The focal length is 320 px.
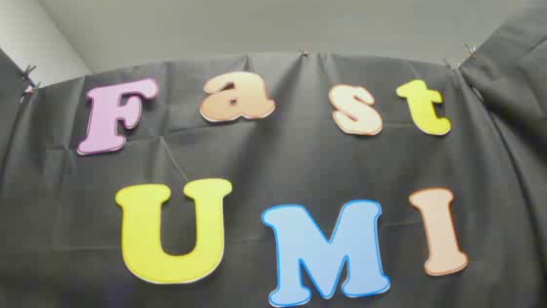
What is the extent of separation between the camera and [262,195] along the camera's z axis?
93.5cm

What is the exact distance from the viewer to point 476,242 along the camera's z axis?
86.8 cm

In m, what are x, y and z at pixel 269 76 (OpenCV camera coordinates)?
(-0.010, -0.359, 1.238)

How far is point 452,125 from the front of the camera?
1.185 metres

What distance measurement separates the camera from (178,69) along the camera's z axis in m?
1.260

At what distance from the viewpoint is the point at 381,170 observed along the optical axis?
1.024 metres

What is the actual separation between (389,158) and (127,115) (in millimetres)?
955

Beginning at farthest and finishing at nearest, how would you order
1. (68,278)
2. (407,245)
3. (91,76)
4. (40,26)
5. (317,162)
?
(40,26)
(91,76)
(317,162)
(407,245)
(68,278)

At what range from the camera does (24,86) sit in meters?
1.107

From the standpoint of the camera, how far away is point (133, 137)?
1028mm

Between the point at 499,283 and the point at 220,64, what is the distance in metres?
1.411

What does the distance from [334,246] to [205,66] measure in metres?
0.959

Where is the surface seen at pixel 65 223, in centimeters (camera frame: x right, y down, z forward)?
(-64.5, 20.9, 79.2)

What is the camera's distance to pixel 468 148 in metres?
1.112

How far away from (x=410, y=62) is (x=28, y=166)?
1.726 meters

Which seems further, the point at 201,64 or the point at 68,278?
the point at 201,64

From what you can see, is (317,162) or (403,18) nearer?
(317,162)

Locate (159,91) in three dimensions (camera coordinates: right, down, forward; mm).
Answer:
(-435, -302, 1174)

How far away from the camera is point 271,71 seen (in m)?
1.260

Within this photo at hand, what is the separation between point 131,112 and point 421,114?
3.690 ft

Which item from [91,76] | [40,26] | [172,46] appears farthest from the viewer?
[172,46]

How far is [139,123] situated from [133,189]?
0.314 metres

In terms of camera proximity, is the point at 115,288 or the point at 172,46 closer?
the point at 115,288
